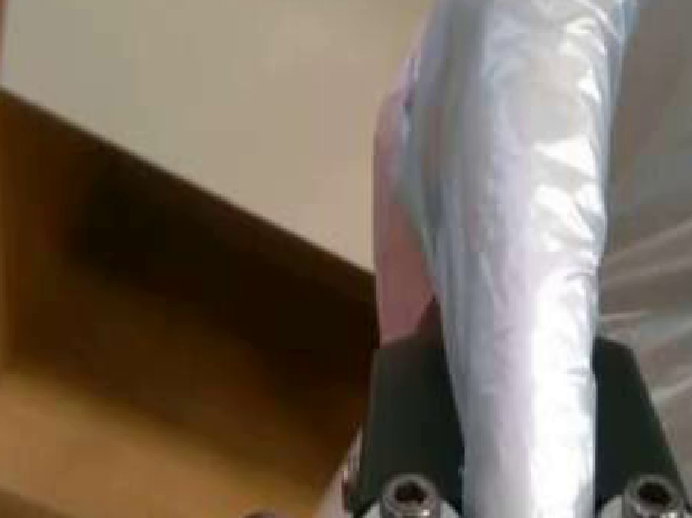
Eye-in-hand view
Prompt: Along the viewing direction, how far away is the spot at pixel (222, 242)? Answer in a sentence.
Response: The depth is 73 centimetres.

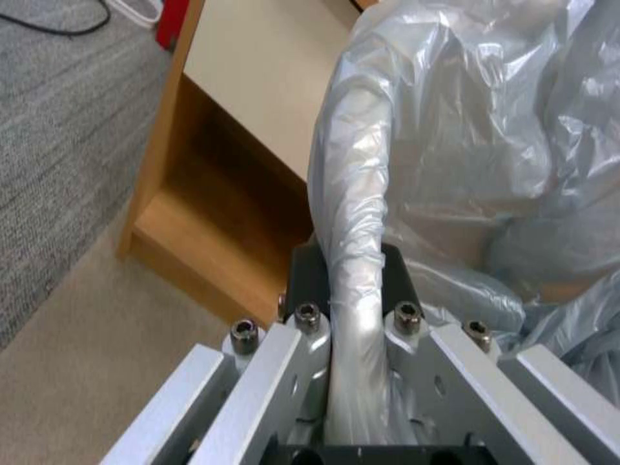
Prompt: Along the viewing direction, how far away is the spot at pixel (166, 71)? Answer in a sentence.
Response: The depth is 77 centimetres.

